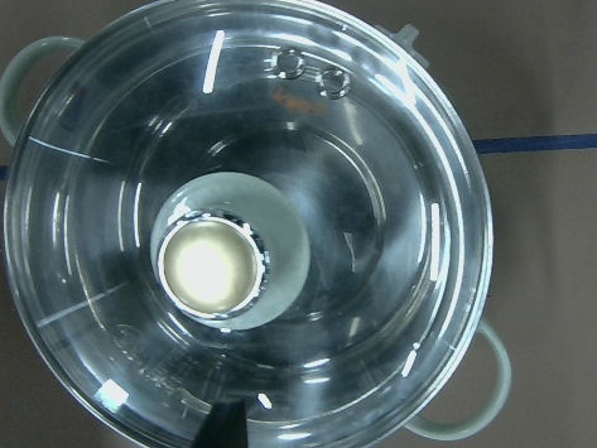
<question>Looking at this frame, should the TCP go left to align with the lid located at (246, 207)? Return a boolean.</question>
<answer>True</answer>
<question>In the picture from the camera on the wrist, what's the up/down difference between the lid located at (246, 207) and the gripper's direction line? No need to be exact.</question>
<answer>Nudge it 47mm up.</answer>
<question>fingertips to the lid located at (246, 207), forward component along the approach axis only? No need to be exact.</question>
<answer>It's 86mm.</answer>
